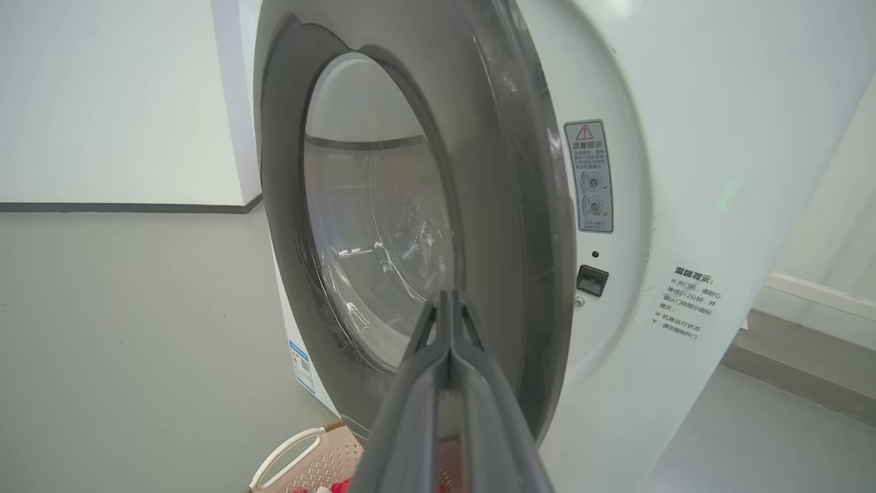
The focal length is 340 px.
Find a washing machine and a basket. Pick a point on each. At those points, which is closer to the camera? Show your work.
Washing machine: pixel (549, 155), depth ≈ 13.7 cm
Basket: pixel (324, 466), depth ≈ 47.1 cm
Compare the depths: 13.7 < 47.1
Answer: washing machine
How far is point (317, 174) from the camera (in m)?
0.413
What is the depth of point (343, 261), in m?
0.455
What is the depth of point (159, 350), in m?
0.749
